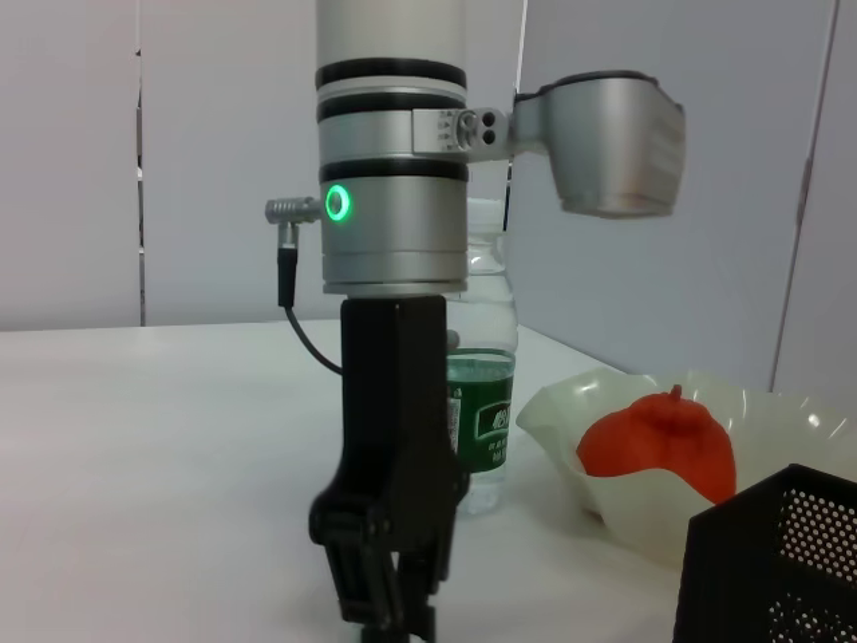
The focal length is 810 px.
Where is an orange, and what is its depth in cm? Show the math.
Position in the image: (663, 441)
Edge pixels: (595, 422), (733, 452)
Size in pixels = √((733 - 595)² + (452 - 422)²) = 141 px
True size ≈ 7.7 cm
Distance from the camera = focal length · true size / size in pixels = 810 · 7.7 / 141 = 44.2 cm
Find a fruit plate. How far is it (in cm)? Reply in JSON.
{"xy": [750, 401], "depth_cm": 54.8}
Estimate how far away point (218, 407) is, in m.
0.605
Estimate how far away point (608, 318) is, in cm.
80.0
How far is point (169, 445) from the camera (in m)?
0.531
